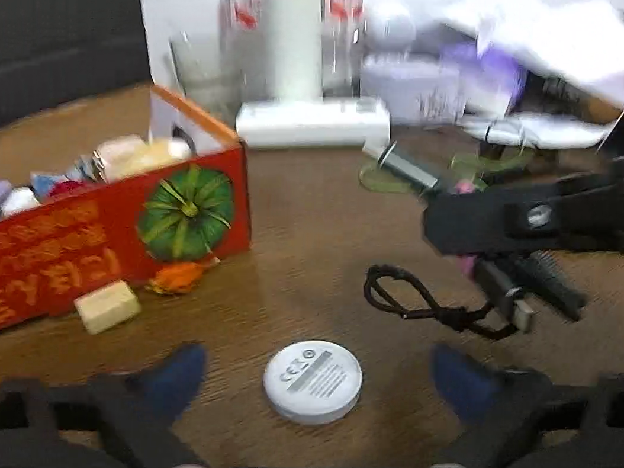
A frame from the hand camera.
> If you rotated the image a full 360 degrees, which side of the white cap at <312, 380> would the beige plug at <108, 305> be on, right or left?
left
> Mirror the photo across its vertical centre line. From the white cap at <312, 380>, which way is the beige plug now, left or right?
right
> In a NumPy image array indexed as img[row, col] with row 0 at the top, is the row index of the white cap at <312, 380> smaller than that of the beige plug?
no
